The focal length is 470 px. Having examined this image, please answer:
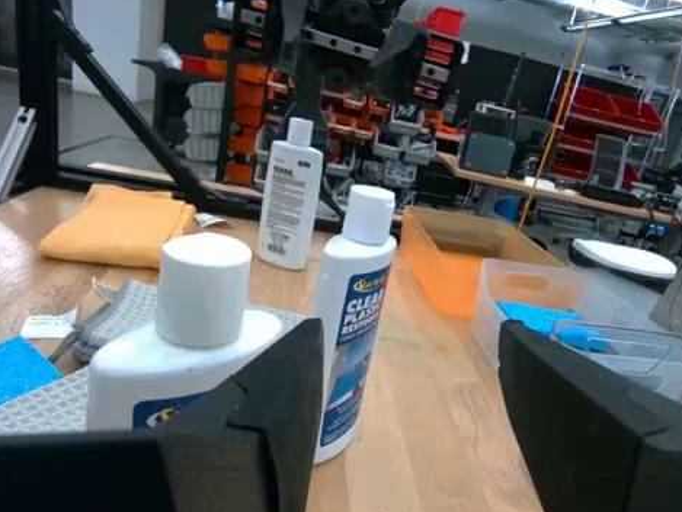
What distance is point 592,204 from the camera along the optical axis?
7.467 ft

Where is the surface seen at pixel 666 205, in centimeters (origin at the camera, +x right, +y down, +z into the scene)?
(172.8, -26.6, 237.4)

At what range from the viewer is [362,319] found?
0.273 meters

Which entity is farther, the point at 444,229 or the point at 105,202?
the point at 444,229

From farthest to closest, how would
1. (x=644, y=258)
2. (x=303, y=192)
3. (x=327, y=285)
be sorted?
(x=644, y=258), (x=303, y=192), (x=327, y=285)

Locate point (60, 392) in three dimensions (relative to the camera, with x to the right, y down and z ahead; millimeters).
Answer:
(-171, 83, 296)

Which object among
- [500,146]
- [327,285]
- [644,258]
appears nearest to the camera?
[327,285]

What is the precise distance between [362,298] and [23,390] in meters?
0.216

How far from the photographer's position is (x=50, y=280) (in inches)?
18.20

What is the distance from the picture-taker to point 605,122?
3.468m

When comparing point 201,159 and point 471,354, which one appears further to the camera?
point 201,159

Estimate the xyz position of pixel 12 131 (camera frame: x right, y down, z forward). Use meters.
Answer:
(-0.434, -0.165, 0.648)

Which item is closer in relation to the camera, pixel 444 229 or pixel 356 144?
pixel 444 229

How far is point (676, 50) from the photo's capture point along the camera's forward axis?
14.286ft

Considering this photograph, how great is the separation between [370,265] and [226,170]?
2.658m

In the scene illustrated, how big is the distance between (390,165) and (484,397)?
208.7 cm

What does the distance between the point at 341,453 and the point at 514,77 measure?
4.666 metres

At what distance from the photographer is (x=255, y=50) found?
0.384 metres

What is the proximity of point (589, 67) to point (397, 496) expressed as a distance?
16.552 ft

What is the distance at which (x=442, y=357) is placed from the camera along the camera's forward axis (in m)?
0.460

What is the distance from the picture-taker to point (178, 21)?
362.4 centimetres

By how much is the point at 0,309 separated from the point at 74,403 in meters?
0.173

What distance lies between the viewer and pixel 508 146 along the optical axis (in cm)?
225.3
